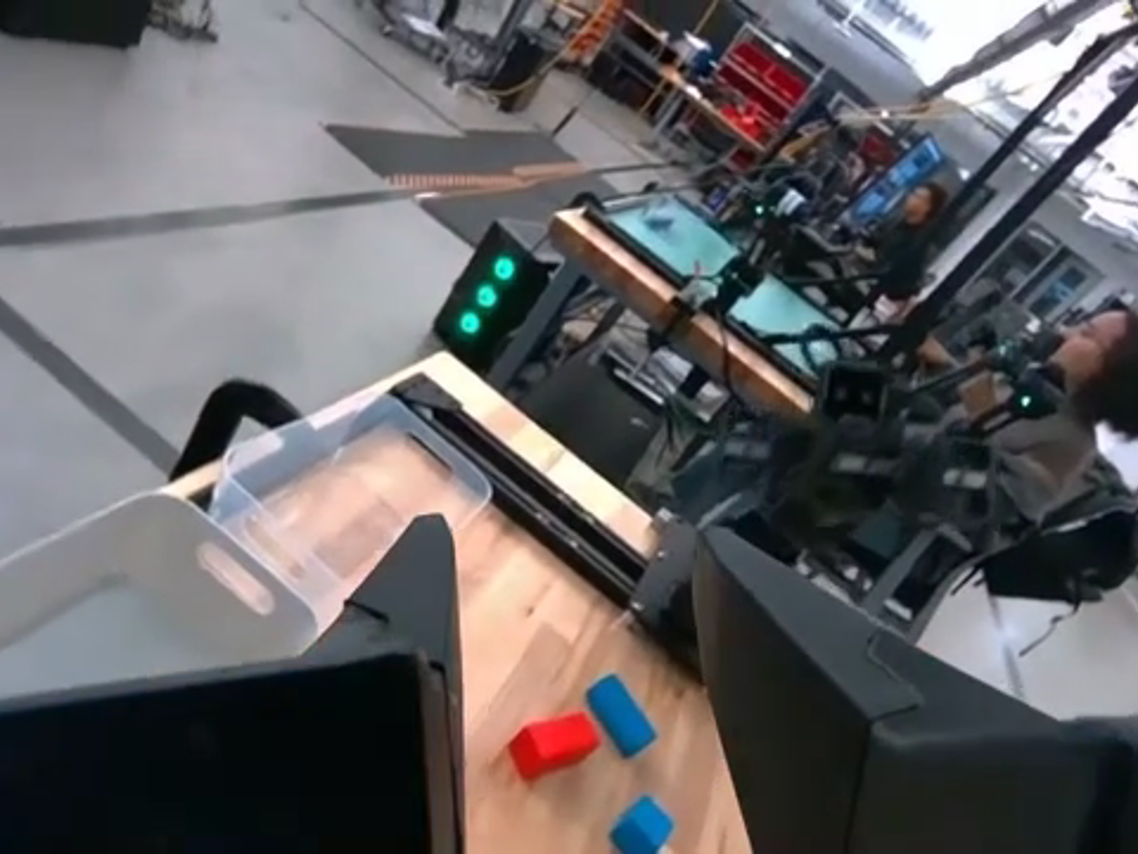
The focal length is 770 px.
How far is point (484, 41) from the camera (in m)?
5.23
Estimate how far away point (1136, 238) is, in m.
4.24
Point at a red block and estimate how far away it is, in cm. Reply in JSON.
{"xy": [555, 743], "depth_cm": 55.3}
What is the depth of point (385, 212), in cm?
340.8
